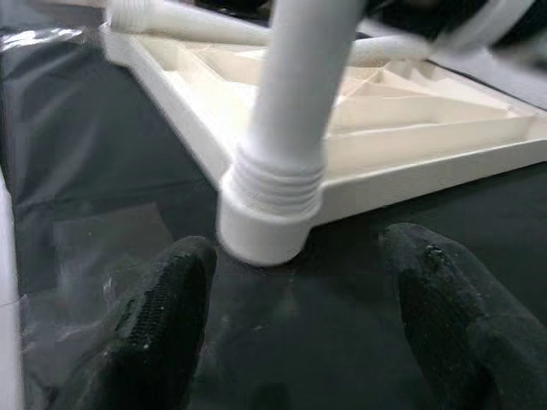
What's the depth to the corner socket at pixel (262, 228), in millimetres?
165 mm.

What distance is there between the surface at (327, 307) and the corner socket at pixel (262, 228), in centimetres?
5.9 cm.

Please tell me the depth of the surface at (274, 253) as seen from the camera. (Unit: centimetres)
18.0 cm.

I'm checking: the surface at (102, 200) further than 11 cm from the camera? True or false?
True.

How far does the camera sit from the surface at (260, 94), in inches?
5.4 in.

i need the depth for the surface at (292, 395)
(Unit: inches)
5.8 in.

